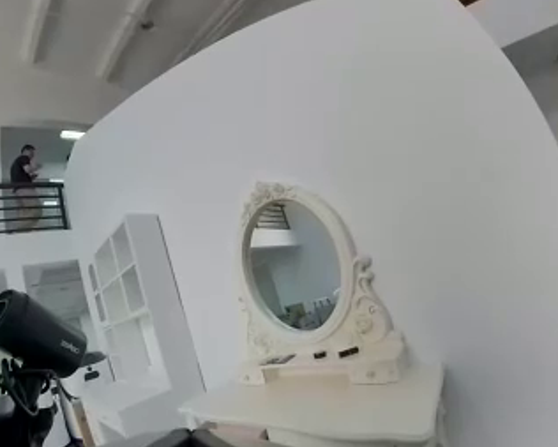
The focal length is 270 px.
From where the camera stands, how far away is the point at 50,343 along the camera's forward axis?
20.4 centimetres

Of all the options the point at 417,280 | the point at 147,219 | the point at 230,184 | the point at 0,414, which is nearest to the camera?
the point at 0,414

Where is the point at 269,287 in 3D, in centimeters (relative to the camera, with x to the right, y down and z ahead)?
(-3.8, 29.4, 126.0)

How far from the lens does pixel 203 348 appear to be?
1.466 metres

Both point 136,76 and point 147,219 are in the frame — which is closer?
point 147,219

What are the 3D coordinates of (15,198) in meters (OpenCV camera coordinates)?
(-3.422, -0.616, 2.566)

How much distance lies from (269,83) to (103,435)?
234.6 cm

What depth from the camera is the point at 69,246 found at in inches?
110.57

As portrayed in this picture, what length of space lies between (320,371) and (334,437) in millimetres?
428

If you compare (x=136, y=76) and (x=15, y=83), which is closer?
(x=15, y=83)

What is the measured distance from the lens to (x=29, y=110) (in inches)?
125.81

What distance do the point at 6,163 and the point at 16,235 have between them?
1.473 metres

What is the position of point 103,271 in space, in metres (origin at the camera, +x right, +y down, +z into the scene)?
(-1.348, 0.314, 1.762)

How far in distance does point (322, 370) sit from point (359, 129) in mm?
909

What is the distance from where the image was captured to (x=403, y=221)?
3.162ft

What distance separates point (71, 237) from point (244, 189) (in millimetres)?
2980

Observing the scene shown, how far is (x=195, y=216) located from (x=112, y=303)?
0.997 m

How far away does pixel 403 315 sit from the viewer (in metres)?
0.928

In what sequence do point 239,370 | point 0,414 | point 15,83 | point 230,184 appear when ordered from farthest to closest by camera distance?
point 15,83, point 230,184, point 239,370, point 0,414

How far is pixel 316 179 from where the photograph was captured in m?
1.146

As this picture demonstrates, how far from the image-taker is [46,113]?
341.9 centimetres

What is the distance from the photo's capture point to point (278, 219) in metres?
1.250

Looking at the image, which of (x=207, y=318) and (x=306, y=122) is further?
(x=207, y=318)
